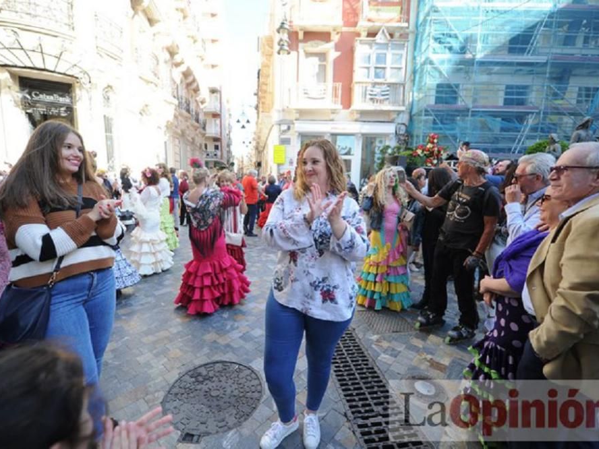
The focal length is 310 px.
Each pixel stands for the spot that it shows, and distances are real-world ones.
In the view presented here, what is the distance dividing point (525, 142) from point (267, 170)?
54.8ft

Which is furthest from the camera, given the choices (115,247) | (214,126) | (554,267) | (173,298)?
(214,126)

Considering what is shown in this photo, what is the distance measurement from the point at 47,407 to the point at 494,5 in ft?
64.9

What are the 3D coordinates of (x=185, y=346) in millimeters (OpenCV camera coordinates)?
(-1247, 1331, 3288)

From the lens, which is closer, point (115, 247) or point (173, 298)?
point (115, 247)

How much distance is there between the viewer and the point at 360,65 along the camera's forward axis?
598 inches

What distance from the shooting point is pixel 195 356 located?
10.2ft

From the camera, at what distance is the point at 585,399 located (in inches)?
65.8

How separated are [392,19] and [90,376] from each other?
712 inches

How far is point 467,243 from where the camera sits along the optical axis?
3323mm

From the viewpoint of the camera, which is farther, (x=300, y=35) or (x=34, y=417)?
(x=300, y=35)

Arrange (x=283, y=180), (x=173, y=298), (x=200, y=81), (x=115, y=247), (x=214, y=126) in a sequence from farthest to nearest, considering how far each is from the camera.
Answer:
(x=214, y=126) → (x=200, y=81) → (x=283, y=180) → (x=173, y=298) → (x=115, y=247)

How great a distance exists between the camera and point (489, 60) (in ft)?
48.0

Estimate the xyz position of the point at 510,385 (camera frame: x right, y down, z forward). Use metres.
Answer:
(1.36, 1.04, 2.01)

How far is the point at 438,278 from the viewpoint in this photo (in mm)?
3662

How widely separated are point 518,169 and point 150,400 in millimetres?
3704

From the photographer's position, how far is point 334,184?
2017 millimetres

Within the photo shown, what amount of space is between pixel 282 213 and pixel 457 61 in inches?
656

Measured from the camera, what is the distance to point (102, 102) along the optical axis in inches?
443

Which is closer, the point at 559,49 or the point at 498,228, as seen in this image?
the point at 498,228

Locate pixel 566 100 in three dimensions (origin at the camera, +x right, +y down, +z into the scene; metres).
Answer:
(12.49, -5.80, 14.73)

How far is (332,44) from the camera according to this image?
1523cm

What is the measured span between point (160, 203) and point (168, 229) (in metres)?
1.07
